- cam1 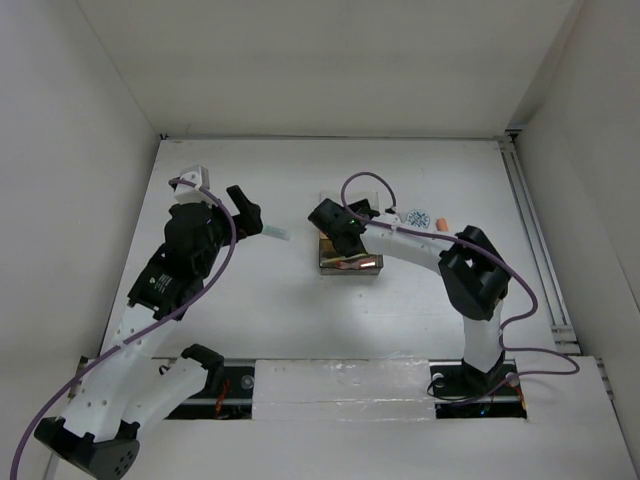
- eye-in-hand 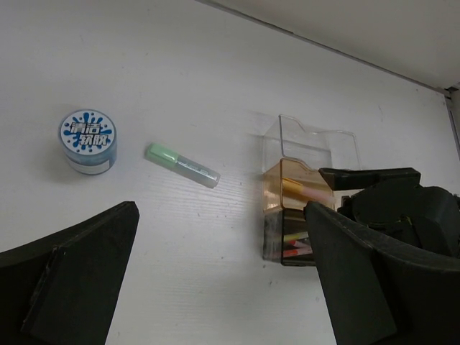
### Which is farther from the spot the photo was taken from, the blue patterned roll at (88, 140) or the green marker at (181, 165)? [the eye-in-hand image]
The green marker

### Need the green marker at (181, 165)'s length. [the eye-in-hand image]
~119 mm

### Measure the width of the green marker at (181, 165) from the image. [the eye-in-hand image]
~29 mm

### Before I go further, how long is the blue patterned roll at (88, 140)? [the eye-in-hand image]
~84 mm

